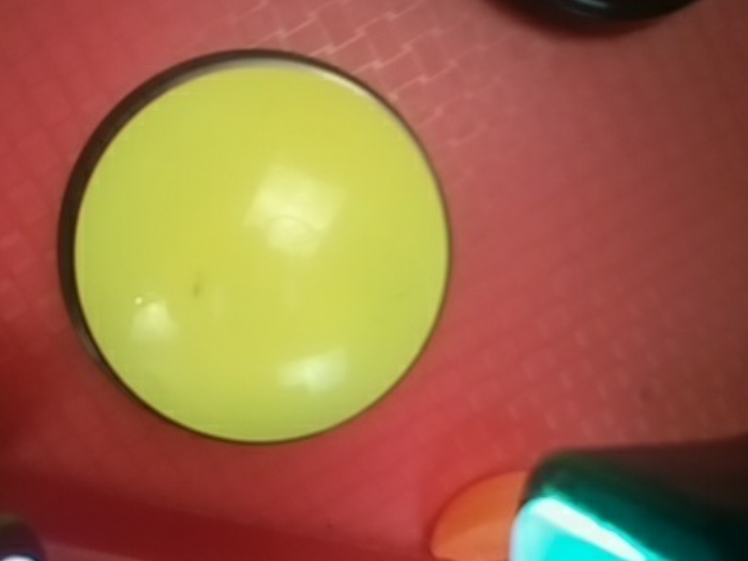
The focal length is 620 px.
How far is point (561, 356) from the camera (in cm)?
16.3
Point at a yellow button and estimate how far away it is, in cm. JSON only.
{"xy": [258, 245], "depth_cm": 11.1}
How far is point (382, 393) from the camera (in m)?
0.124
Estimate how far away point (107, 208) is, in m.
0.110
